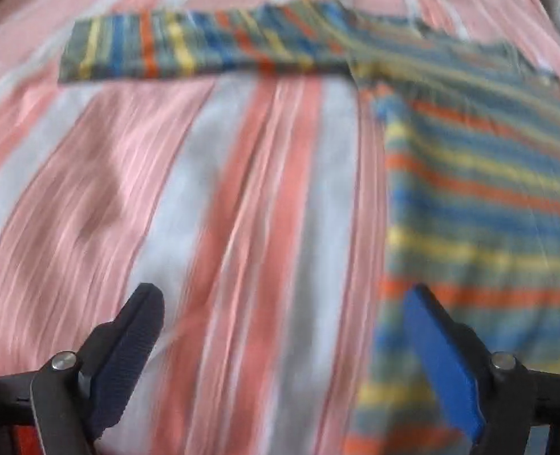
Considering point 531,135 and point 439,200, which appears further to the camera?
point 531,135

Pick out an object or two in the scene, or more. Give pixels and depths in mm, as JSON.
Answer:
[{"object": "knitted sweater", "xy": [512, 215], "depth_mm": 208}]

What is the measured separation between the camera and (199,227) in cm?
17.5

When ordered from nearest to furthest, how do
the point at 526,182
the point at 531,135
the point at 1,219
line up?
the point at 1,219 < the point at 526,182 < the point at 531,135

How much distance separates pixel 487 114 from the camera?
0.875ft

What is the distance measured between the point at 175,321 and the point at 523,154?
11.68 inches

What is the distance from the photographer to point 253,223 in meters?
0.181

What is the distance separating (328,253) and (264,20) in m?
0.247

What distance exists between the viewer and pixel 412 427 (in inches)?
5.63

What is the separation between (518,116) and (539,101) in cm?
9.4

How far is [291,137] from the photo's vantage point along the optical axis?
0.216 m

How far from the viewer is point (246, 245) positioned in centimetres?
17.5

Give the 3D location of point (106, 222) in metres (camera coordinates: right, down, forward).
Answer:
(-0.090, -0.001, 0.168)

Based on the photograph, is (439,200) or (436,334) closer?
(436,334)

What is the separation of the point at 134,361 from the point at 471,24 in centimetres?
61.6

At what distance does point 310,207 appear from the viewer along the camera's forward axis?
0.627 ft

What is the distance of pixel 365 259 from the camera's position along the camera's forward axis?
181mm

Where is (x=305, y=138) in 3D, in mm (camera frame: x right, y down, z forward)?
(16, -56, 217)
